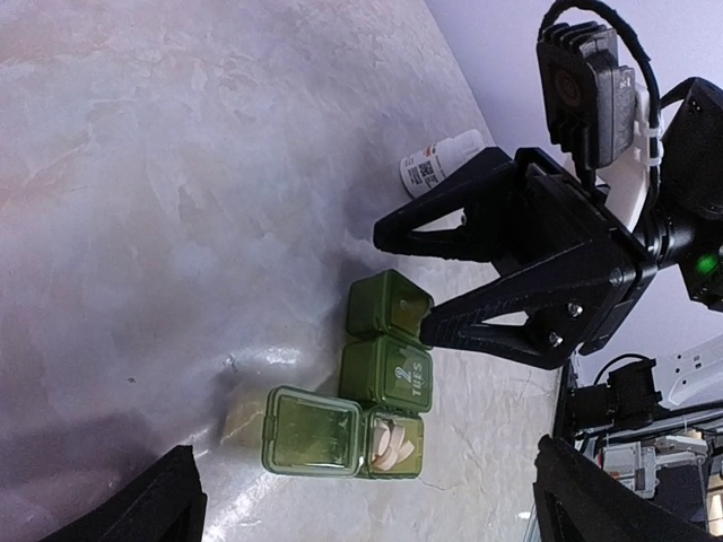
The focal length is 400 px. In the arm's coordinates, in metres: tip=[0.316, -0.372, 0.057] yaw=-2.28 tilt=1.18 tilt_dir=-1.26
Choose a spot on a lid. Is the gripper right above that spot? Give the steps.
Lid: pixel (312, 431)
Going straight down, the gripper lands at: (284, 465)
Error right in the picture ≈ 0.011 m
Error up in the picture ≈ 0.012 m
Picture right, in the arm's axes = (cos(yaw), sin(yaw)) = (cos(-2.28), sin(-2.28)) = (-0.651, -0.759)
Picture up, in the arm's axes = (-sin(yaw), cos(yaw)) = (0.759, -0.651)
Move = error right · picture right + error up · picture up = 0.011 · (-0.651, -0.759) + 0.012 · (0.759, -0.651) = (0.002, -0.016) m
Goal = tip + move = (0.316, -0.372) + (0.002, -0.016) = (0.318, -0.388) m
Distance to move = √(0.002² + (-0.016)²) = 0.016 m
Lined up (within 0.02 m)? 0.016 < 0.02, so yes
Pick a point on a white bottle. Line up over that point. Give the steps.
White bottle: pixel (423, 169)
Going straight down, the gripper lands at: (284, 465)
Error right in the picture ≈ 0.098 m
Error up in the picture ≈ 0.175 m
Picture right, in the arm's axes = (cos(yaw), sin(yaw)) = (cos(-2.28), sin(-2.28)) = (-0.651, -0.759)
Picture up, in the arm's axes = (-sin(yaw), cos(yaw)) = (0.759, -0.651)
Move = error right · picture right + error up · picture up = 0.098 · (-0.651, -0.759) + 0.175 · (0.759, -0.651) = (0.069, -0.188) m
Goal = tip + move = (0.316, -0.372) + (0.069, -0.188) = (0.385, -0.560) m
Distance to move = √(0.069² + (-0.188)²) = 0.200 m
Already lined up (within 0.02 m)? 0.200 ≥ 0.02, so no
